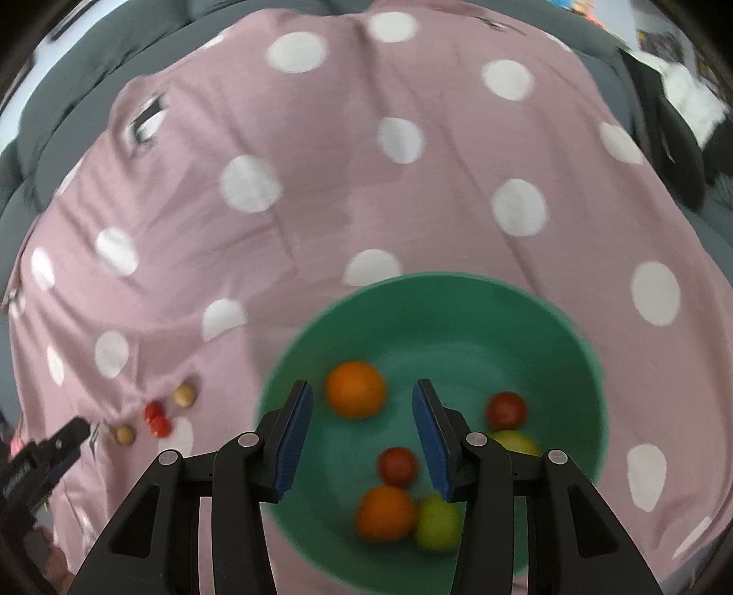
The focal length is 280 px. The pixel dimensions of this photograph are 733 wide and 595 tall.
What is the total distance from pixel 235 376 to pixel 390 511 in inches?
8.12

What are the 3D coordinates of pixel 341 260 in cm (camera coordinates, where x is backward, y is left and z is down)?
(-34.9, 3.1, -6.6)

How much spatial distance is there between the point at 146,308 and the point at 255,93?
1.004 ft

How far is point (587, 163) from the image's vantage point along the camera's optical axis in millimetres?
218

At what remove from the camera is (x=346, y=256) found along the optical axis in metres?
0.349

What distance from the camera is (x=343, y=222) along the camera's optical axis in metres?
0.341

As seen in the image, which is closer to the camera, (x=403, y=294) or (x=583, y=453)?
(x=583, y=453)

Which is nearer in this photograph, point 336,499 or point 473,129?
point 336,499

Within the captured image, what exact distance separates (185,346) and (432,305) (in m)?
0.315

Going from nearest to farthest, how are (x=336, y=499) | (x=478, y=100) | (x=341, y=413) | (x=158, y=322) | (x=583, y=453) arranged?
(x=583, y=453), (x=336, y=499), (x=341, y=413), (x=478, y=100), (x=158, y=322)

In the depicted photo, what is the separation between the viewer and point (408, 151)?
323 millimetres

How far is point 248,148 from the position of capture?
251 millimetres

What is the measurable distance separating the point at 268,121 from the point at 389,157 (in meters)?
0.157

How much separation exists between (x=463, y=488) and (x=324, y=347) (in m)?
0.154

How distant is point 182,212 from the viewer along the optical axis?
25.8cm

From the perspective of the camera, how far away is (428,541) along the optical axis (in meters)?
0.126

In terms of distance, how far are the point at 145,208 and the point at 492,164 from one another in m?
0.416

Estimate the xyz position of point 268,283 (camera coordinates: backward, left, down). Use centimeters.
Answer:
(-34.2, 12.4, -3.8)

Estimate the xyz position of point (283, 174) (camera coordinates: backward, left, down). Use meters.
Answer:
(-0.282, 0.093, -0.157)

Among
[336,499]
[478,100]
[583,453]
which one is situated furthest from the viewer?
[478,100]

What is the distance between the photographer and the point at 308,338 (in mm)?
193

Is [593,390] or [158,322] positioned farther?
[158,322]

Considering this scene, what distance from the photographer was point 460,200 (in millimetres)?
313
